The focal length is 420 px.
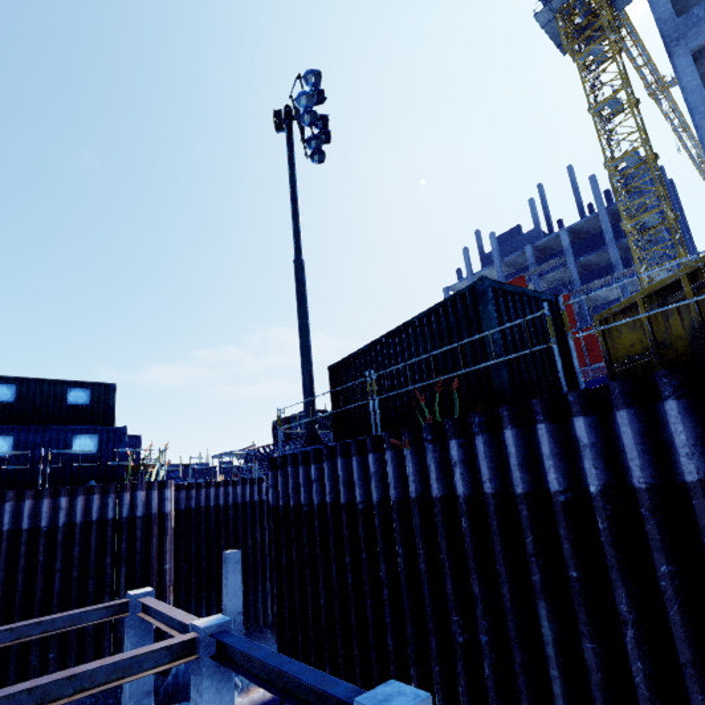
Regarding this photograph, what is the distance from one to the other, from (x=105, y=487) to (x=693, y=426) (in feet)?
57.5

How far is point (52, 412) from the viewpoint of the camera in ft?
63.5

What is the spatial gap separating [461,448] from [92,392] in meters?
20.0

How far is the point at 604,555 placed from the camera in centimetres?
499

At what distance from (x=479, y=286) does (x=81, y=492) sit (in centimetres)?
1533

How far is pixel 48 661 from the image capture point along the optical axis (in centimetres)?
1305

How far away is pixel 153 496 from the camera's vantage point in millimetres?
16469

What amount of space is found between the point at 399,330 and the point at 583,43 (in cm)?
4183

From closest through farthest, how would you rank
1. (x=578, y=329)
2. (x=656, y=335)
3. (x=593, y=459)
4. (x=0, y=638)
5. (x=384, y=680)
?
(x=593, y=459)
(x=656, y=335)
(x=384, y=680)
(x=0, y=638)
(x=578, y=329)

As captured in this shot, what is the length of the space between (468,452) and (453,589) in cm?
215

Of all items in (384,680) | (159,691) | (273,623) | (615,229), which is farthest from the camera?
(615,229)

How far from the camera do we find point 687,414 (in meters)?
4.64

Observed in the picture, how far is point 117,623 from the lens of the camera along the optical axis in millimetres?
14493

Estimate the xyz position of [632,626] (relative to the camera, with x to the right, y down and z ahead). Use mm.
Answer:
(3199, 3129, 4679)

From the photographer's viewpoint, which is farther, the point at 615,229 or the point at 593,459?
the point at 615,229

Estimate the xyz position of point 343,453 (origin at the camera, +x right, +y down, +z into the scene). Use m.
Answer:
(-0.17, 2.20, 8.99)

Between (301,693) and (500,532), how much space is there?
3.57 metres

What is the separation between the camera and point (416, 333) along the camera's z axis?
954cm

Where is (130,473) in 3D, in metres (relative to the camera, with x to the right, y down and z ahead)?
(-11.22, 6.20, 21.16)

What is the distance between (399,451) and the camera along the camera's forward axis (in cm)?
787

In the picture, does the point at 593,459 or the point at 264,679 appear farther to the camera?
the point at 264,679

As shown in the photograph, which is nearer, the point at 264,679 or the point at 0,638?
the point at 264,679

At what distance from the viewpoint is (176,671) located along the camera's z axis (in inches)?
535
